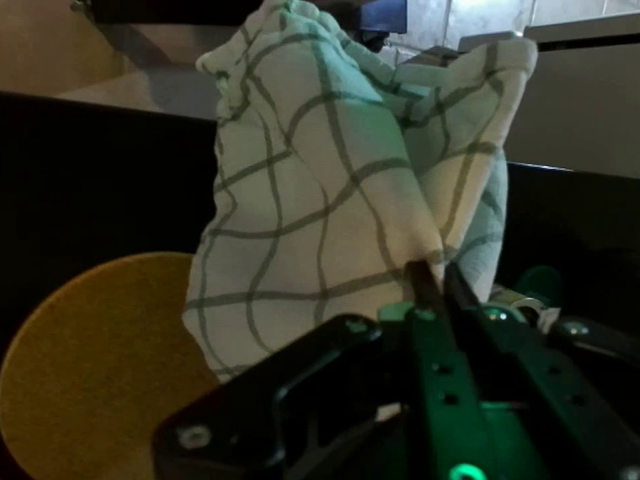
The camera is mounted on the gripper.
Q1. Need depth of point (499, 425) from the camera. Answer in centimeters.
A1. 9.0cm

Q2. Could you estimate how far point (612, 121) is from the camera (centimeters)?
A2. 76.8cm

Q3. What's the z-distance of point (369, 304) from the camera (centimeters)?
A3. 17.2cm

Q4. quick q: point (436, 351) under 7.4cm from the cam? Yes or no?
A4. No

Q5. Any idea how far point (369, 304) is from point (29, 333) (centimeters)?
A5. 22.8cm

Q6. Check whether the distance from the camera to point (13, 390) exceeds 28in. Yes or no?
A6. No

